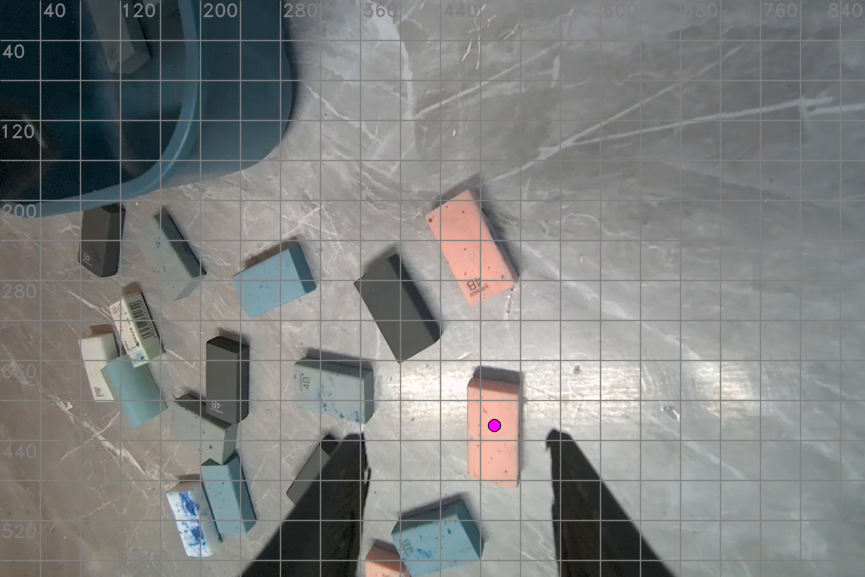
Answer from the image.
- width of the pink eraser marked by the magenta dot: 2.6 centimeters
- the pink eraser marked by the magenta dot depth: 18.0 centimeters
